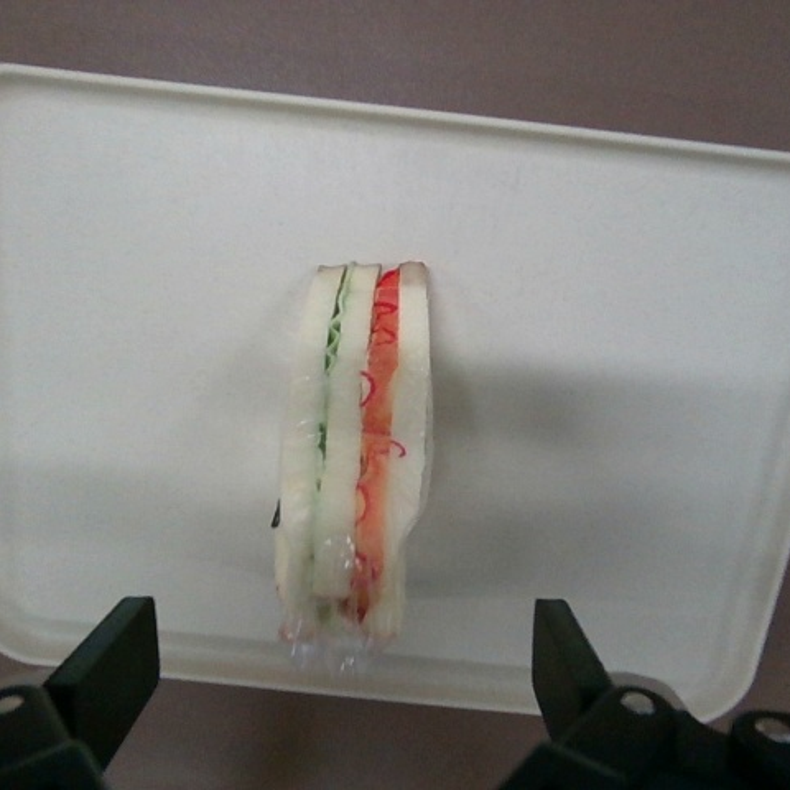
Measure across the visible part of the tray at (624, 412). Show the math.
Physical span ≈ 27.4 cm
Edge pixels: (349, 694), (413, 110)
Span in the image = sqrt((413 - 349)^2 + (694 - 110)^2) = 587 px
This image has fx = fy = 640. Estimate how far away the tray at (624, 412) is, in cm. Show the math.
Distance = focal length * physical span / span in the image = 640 * 27.4 / 587 = 29.9 cm
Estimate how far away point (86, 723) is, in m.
0.115
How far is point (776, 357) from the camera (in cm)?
27.6
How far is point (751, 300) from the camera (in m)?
0.271
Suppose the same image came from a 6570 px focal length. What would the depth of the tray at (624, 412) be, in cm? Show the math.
Distance = focal length * physical span / span in the image = 6570 * 27.4 / 587 = 306.7 cm
